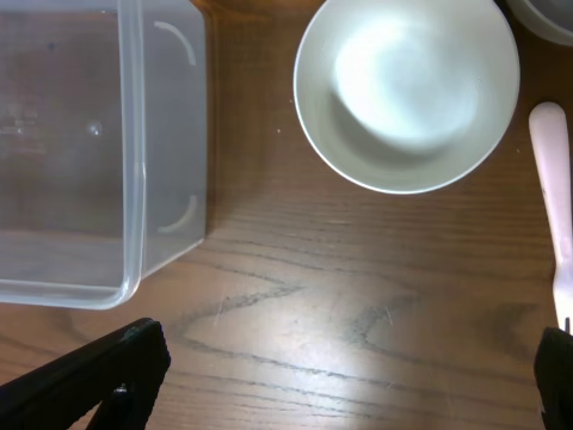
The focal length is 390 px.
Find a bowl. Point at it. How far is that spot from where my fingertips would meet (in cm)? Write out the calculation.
Where the fingertips would meet: at (344, 355), depth ≈ 9.5 cm
Bowl: at (407, 88), depth ≈ 24.8 cm
Forward = object depth − fingertip depth = 24.8 − 9.5 = 15.3 cm
Right of the fingertips ≈ 4.0 cm
Down from the fingertips ≈ -11.5 cm
Straight-line distance = √(forward² + right² + down²) = √(15.3² + 4.0² + (-11.5)²) = 19.6 cm
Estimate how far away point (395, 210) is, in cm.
26.1
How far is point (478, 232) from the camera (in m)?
0.26
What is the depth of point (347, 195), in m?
0.26
